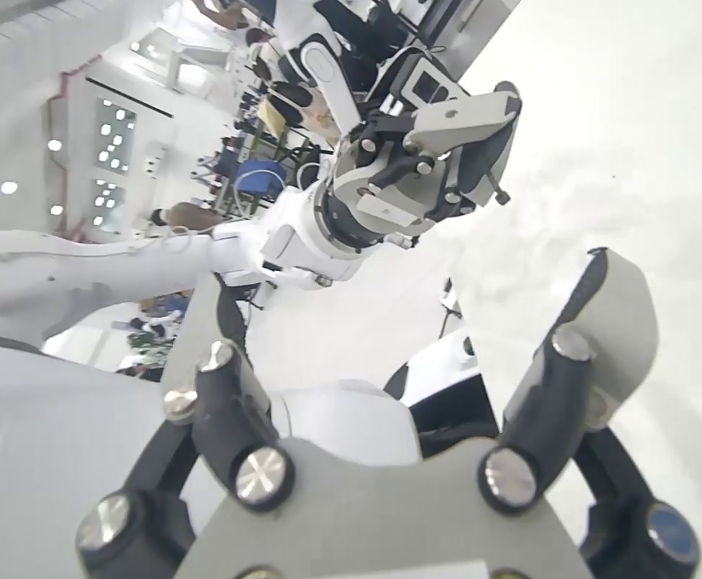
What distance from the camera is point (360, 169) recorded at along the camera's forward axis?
18.4 cm

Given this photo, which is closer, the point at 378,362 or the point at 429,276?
the point at 429,276

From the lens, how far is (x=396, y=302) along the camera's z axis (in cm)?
174.5

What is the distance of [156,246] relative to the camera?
489mm

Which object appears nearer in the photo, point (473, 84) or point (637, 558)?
point (637, 558)

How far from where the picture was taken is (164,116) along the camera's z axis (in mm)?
4975

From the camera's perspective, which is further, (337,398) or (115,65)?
(115,65)

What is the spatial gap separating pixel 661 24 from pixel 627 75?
4.5 cm

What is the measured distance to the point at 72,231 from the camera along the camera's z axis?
5442 mm

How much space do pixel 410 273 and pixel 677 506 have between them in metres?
1.545

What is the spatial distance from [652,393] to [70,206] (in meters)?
6.756

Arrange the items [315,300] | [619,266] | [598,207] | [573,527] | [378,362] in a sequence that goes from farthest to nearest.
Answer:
[315,300]
[378,362]
[598,207]
[573,527]
[619,266]

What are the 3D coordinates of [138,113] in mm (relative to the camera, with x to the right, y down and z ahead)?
(-3035, -2592, 4920)

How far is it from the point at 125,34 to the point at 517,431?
6.452 m

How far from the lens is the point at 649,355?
2.83 inches

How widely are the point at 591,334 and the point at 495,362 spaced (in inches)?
9.58

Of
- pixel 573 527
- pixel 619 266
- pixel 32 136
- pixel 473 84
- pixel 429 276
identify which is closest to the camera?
pixel 619 266

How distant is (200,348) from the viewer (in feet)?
0.316

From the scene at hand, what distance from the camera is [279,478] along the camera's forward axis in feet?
0.202

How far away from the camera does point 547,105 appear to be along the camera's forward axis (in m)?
0.307

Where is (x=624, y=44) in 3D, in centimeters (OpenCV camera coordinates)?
(25.4, -22.7, 24.4)

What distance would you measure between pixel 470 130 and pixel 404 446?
449 mm

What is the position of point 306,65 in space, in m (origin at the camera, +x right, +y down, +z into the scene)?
(-0.195, -1.065, 1.463)
